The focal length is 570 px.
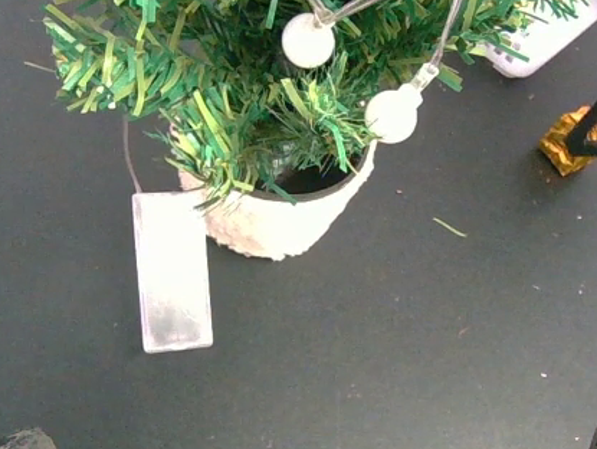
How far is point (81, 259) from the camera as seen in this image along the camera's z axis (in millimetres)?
302

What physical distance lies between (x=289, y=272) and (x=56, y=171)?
0.144 metres

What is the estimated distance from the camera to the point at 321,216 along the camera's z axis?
288mm

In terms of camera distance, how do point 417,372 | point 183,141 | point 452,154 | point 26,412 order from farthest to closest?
1. point 452,154
2. point 417,372
3. point 26,412
4. point 183,141

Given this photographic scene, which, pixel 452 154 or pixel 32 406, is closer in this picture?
pixel 32 406

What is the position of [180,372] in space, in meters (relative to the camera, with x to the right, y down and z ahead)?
(-0.058, 0.073, 0.279)

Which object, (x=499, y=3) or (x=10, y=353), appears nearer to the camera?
(x=499, y=3)

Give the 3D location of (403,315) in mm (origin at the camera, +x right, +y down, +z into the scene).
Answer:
(60, 53, 321)

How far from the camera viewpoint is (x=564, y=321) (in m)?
0.341

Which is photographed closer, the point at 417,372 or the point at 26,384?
the point at 26,384

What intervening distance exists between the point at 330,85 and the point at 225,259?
18.5 centimetres

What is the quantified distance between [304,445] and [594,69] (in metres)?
0.417

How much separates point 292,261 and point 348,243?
3.8 centimetres

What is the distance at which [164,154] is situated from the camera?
1.149 feet

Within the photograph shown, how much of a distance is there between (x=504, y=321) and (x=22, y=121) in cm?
30.9

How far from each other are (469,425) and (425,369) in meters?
0.037

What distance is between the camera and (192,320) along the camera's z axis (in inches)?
10.89

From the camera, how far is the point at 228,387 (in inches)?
10.98

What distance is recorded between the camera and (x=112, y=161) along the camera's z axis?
34.0 centimetres

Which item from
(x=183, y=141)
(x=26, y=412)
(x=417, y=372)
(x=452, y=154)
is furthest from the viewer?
(x=452, y=154)

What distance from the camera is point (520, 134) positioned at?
425 millimetres

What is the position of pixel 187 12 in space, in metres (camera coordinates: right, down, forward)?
(-0.031, -0.060, 0.166)

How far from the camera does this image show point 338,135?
141 millimetres
